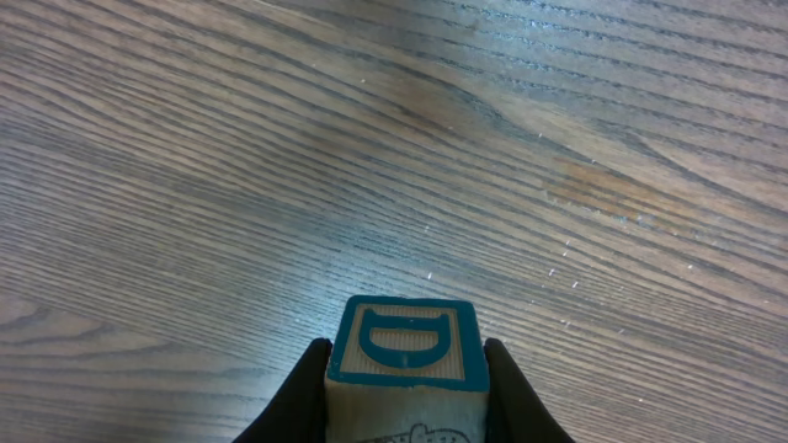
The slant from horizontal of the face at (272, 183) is 0 deg.
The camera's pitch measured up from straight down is 22 deg.
